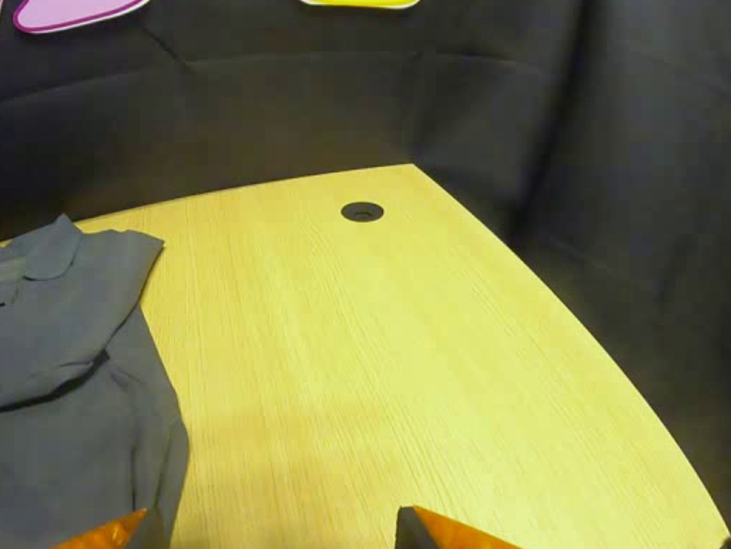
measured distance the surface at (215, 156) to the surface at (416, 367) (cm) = 42.7
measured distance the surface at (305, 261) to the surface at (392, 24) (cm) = 36.6
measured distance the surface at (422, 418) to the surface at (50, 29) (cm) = 57.4
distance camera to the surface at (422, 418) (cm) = 32.8
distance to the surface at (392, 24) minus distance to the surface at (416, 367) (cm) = 13.6
